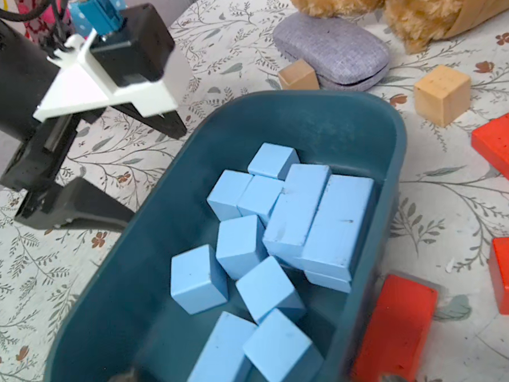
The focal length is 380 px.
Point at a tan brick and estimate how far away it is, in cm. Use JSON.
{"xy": [443, 91], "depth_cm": 29.1}
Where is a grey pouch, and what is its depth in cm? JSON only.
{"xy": [348, 57], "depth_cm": 34.8}
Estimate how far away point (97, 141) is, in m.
0.50
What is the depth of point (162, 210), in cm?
27.8
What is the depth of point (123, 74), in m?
0.21
